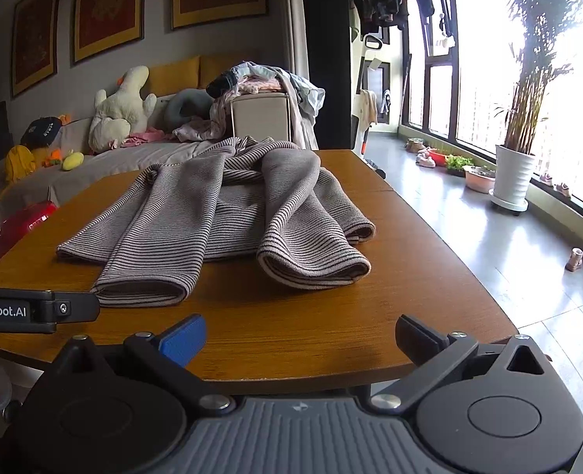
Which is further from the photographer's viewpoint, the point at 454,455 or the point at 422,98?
the point at 422,98

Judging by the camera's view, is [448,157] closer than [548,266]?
No

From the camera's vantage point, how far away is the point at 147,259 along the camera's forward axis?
228mm

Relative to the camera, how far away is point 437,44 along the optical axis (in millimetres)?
2516

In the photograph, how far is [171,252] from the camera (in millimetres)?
232

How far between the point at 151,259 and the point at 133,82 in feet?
6.037

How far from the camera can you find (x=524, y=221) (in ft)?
4.636

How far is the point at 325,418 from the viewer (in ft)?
0.164

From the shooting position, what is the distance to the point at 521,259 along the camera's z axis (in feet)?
3.577

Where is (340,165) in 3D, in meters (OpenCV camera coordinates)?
(0.084, -0.124, 0.486)

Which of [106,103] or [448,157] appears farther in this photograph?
[448,157]

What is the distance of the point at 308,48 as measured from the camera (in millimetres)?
1365

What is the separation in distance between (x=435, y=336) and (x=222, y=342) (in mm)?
118

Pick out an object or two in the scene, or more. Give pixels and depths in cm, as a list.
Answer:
- sweater (227,217): 28.2 cm

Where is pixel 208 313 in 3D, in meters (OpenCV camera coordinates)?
(-0.055, 0.050, 0.182)

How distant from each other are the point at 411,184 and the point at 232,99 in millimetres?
1467

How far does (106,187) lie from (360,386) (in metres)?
0.580

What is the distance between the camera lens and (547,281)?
0.924m
